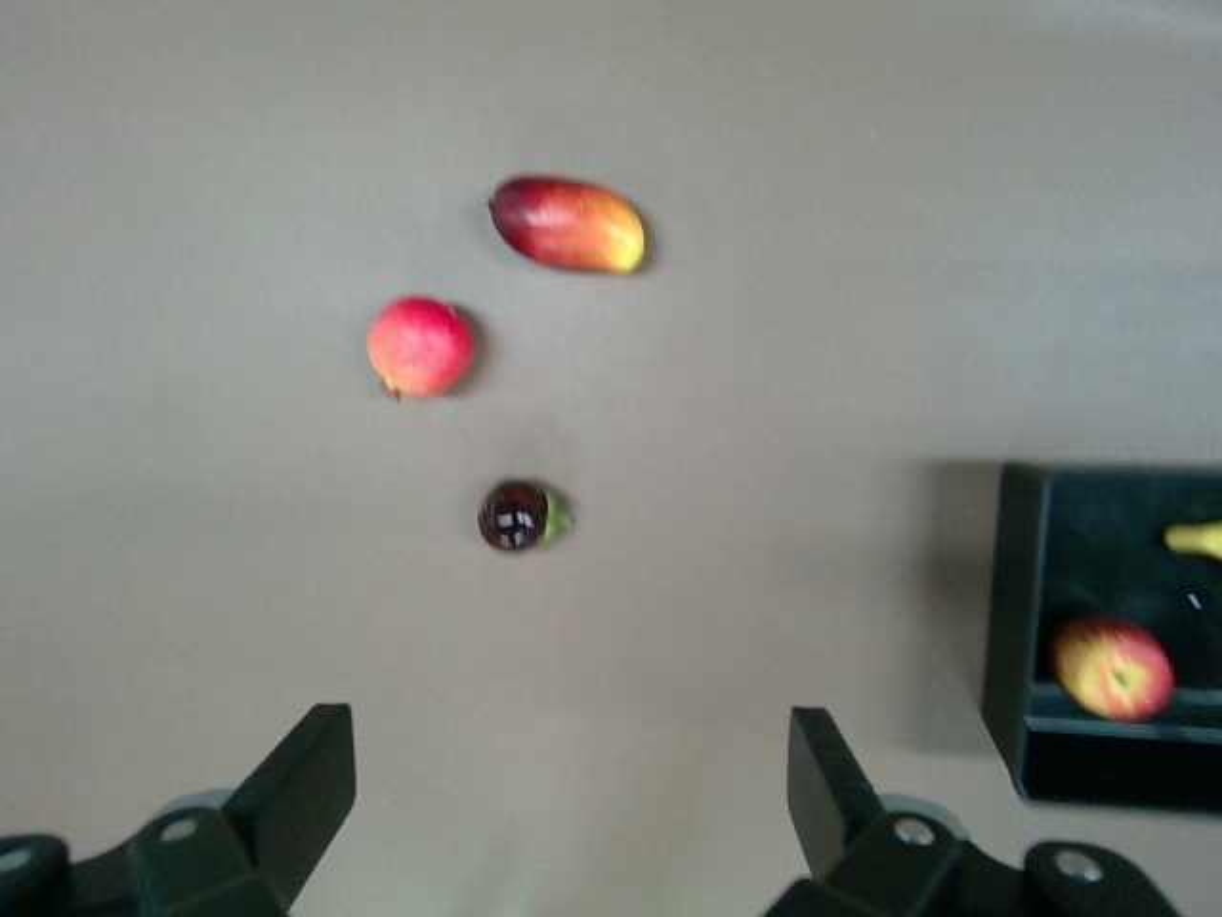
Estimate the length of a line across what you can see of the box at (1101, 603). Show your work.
Physical size: about 24.5 cm
Edges: (1101, 467), (1101, 805)
Size in the image = 805 - 467 = 338 px
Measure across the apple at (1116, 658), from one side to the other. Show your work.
Physical size: about 6.9 cm
Edges: (1091, 711), (1133, 626)
Size in the image = sqrt((1133 - 1091)^2 + (711 - 626)^2) = 95 px
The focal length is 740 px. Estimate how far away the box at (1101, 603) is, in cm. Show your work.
Distance = focal length * physical size / size in the image = 740 * 24.5 / 338 = 53.6 cm
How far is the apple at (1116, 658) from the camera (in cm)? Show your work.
Distance = focal length * physical size / size in the image = 740 * 6.9 / 95 = 53.7 cm
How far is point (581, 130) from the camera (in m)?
0.589
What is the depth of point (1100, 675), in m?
0.529
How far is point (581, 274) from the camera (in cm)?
60.6
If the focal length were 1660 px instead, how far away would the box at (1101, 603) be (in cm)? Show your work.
Distance = focal length * physical size / size in the image = 1660 * 24.5 / 338 = 120.3 cm
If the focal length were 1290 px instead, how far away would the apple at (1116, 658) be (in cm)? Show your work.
Distance = focal length * physical size / size in the image = 1290 * 6.9 / 95 = 93.7 cm
